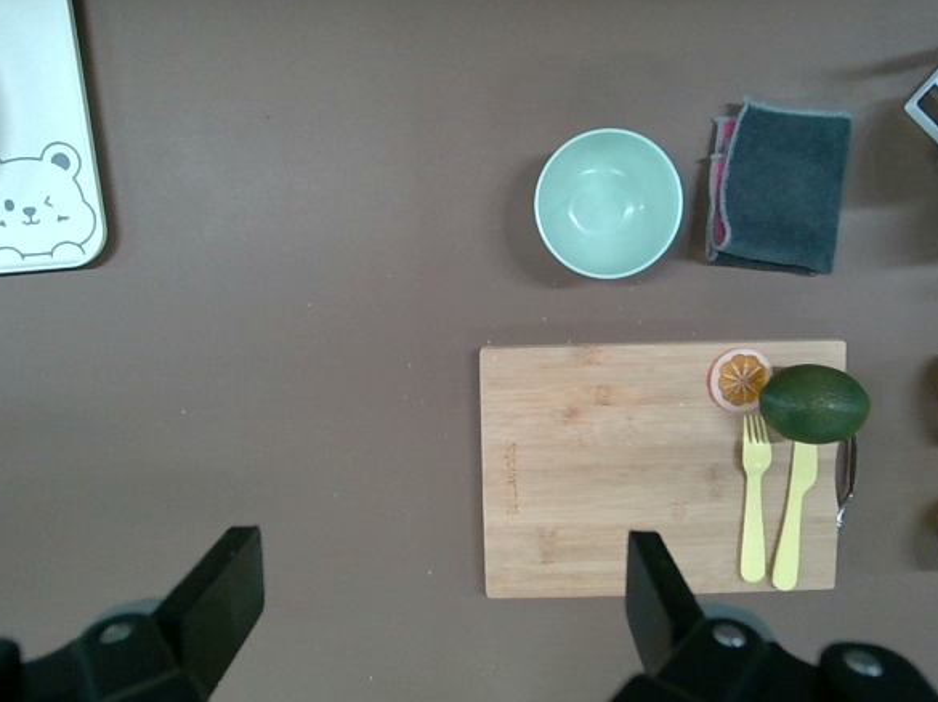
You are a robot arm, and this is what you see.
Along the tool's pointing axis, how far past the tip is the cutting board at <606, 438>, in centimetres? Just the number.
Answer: 38.9
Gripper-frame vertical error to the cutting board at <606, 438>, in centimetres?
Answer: 9.3 down
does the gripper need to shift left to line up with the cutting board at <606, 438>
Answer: Nope.
